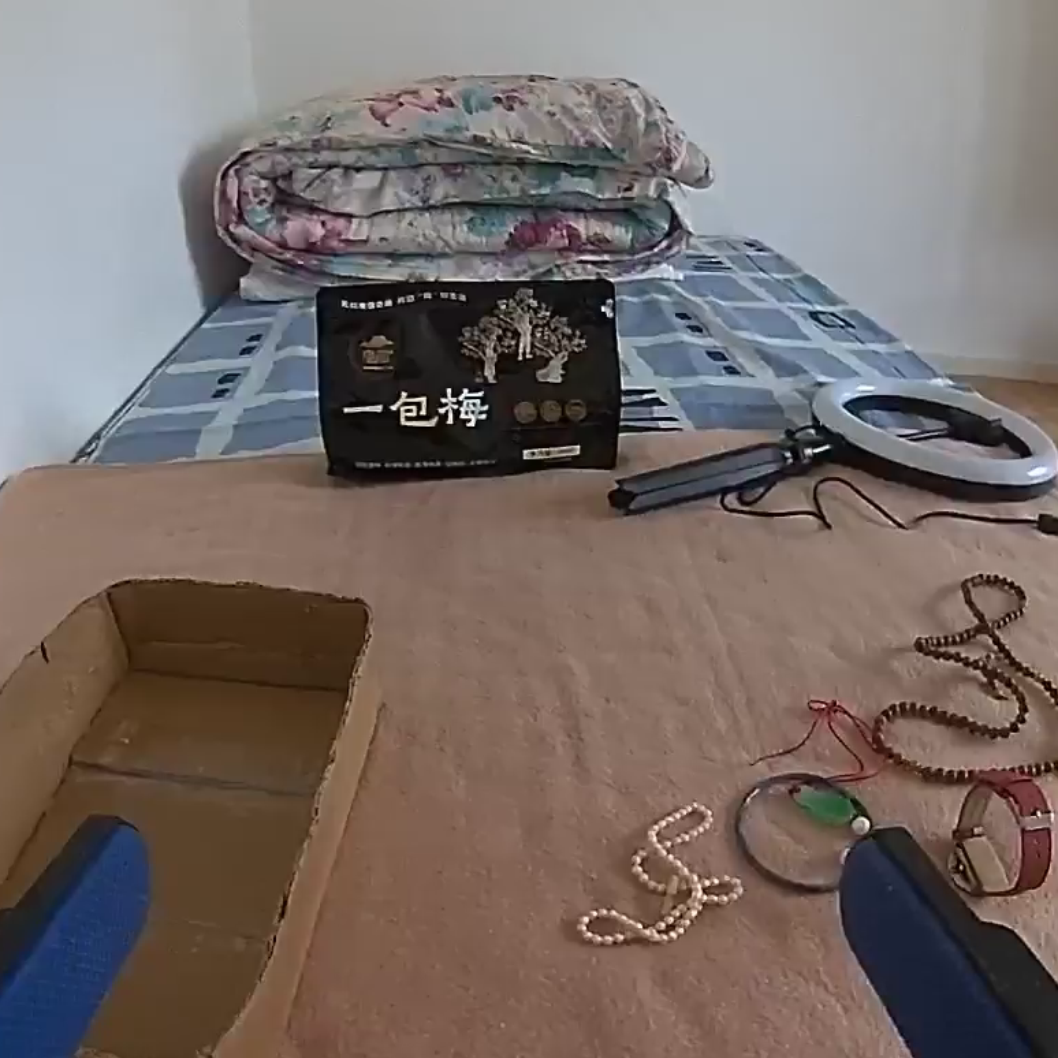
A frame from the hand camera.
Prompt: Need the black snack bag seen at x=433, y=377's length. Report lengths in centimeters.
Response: I'd put the black snack bag seen at x=433, y=377 at 23.5 centimeters.

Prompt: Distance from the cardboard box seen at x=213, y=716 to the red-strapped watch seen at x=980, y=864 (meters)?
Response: Just about 0.396 meters.

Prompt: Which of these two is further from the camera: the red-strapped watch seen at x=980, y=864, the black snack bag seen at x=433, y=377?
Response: The black snack bag lies farther out.

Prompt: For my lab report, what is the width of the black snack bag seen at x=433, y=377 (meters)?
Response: Maybe 0.150 meters.

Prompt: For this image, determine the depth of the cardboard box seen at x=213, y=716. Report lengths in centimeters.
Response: 43.4 centimeters, roughly.

